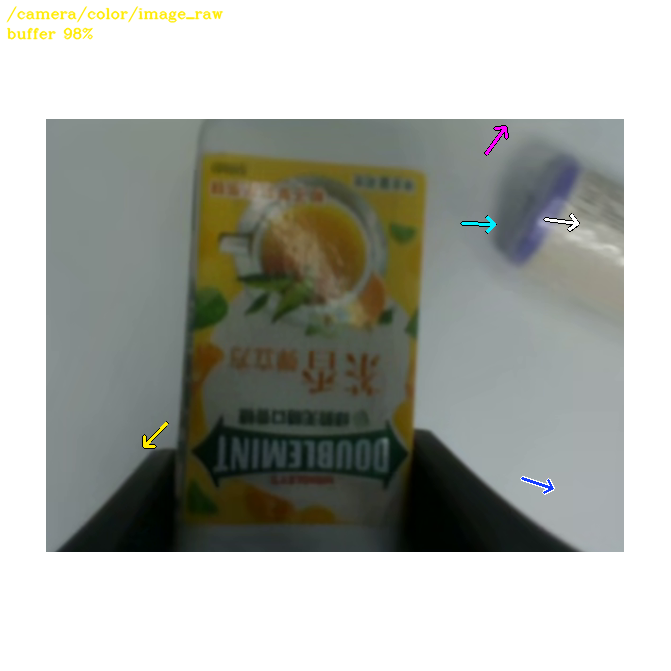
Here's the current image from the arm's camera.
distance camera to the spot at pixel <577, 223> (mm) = 296
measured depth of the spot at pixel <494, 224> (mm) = 339
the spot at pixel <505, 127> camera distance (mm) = 345
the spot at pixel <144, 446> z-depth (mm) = 315
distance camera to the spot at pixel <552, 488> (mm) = 326
